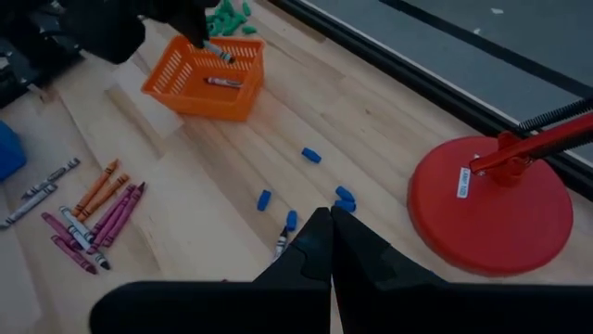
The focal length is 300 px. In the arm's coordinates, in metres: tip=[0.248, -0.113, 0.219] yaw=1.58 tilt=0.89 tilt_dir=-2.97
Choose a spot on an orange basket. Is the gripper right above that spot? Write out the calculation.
Orange basket: pixel (176, 84)
Where the gripper would land: (353, 296)
Error right in the image ≈ -0.240 m
Error up in the image ≈ 0.300 m
Image right, in the arm's axes = (cos(yaw), sin(yaw)) = (cos(1.58), sin(1.58)) = (-0.009, 1.000)
Image up, in the arm's axes = (-sin(yaw), cos(yaw)) = (-1.000, -0.009)
Move = error right · image right + error up · image up = -0.240 · (-0.009, 1.000) + 0.300 · (-1.000, -0.009) = (-0.298, -0.243) m
Goal = tip + move = (0.248, -0.113) + (-0.298, -0.243) = (-0.050, -0.356) m
Distance to move = √((-0.298)² + (-0.243)²) = 0.385 m
Lined up (within 0.02 m)? 0.385 ≥ 0.02, so no
